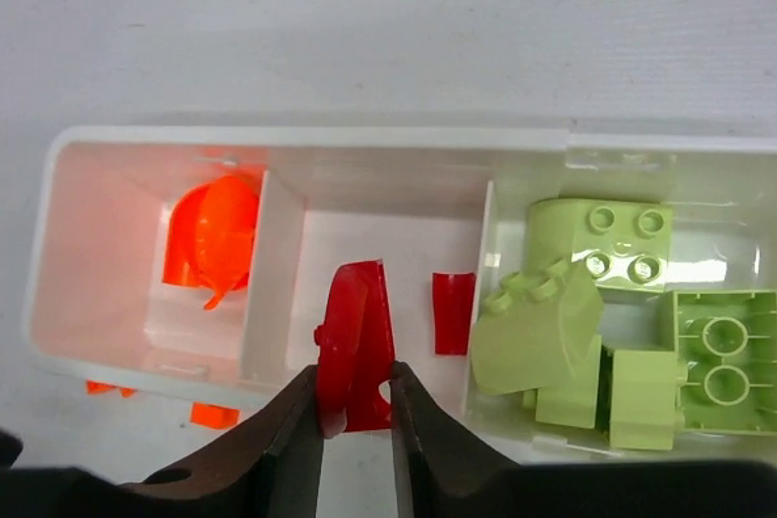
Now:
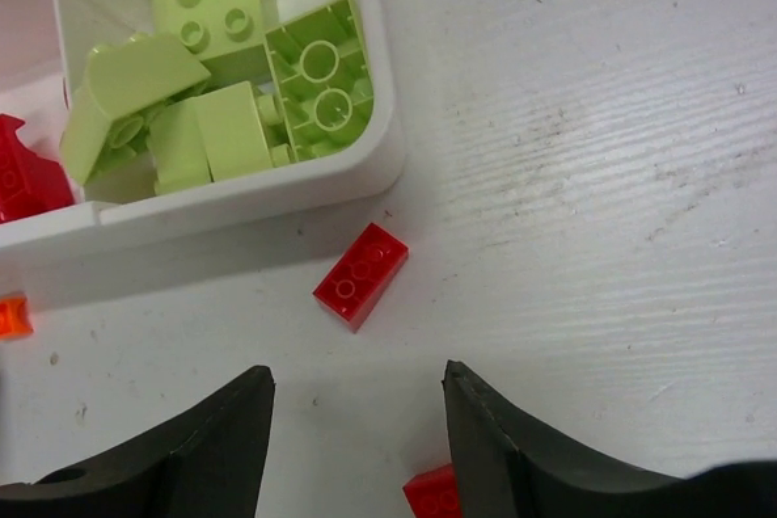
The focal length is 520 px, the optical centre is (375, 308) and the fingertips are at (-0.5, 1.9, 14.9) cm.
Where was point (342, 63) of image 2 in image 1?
[749, 345]
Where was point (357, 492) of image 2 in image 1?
out of view
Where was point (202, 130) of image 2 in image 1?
[616, 381]
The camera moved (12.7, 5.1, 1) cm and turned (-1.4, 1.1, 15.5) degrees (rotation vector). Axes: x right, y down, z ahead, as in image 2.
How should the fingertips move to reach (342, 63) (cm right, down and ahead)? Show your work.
Match in image 1: (749, 345)
Lens distortion: small
Corrected for the turn = (749, 345) rotated by (1.4, -1.1, -15.5) degrees = (729, 233)
Shift in x = 729 - 342 = 387 px
Pixels from centre = 729 - 375 = 354 px
Depth = (focal length · move right - pixels from centre · move ahead) / shift = (520 · 12.7 - 354 · 1) / 387 = (6604 - 354) / 387 = 6250 / 387 = 16.1 cm
Right of the camera = (x - centre x) · depth / focal length = (342 - 375) · 16.1 / 520 = -1.0 cm
Down from the camera = (y - centre y) · depth / focal length = (63 - 308) · 16.1 / 520 = -7.6 cm
Offset = (right, down, depth) - fingertips = (-1.0, -7.6, 16.1) - (-0.5, 1.9, 14.9) = (-0.5, -9.5, 1.2) cm
Is that point where the fingertips would close? no
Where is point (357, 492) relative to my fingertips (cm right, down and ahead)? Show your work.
Match in image 1: out of view, so can't triangulate
Depth ≈ 18.8 cm
Right of the camera = (x - centre x) · depth / focal length = (357 - 375) · 18.8 / 520 = -0.7 cm
Down from the camera = (y - centre y) · depth / focal length = (492 - 308) · 18.8 / 520 = 6.7 cm
Offset = (right, down, depth) - fingertips = (-0.7, 6.7, 18.8) - (-0.5, 1.9, 14.9) = (-0.2, 4.8, 3.9) cm
Is that point where the fingertips would close? no
